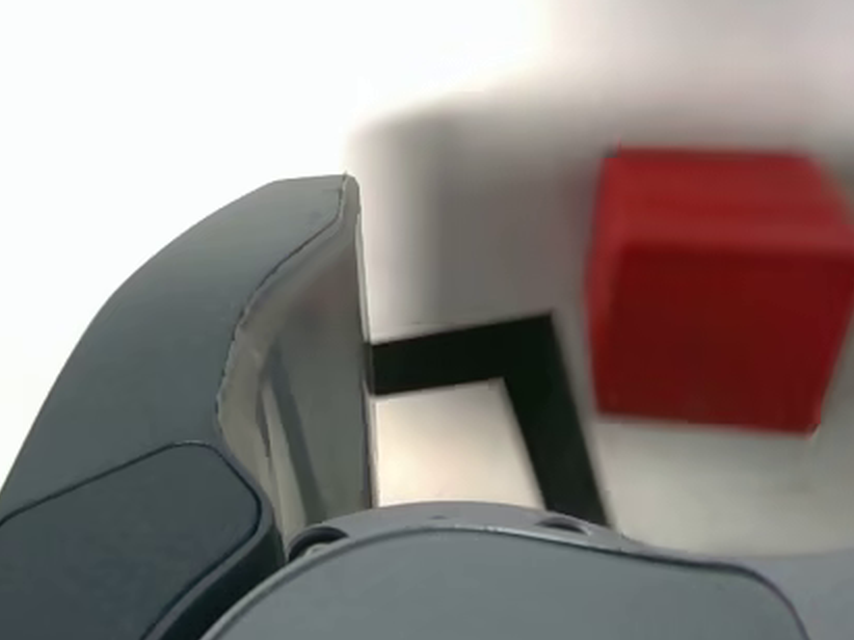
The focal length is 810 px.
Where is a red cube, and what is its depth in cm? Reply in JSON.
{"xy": [726, 262], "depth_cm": 13.6}
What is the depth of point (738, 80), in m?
0.157
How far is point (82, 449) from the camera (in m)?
0.076
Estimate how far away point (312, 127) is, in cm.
18.1
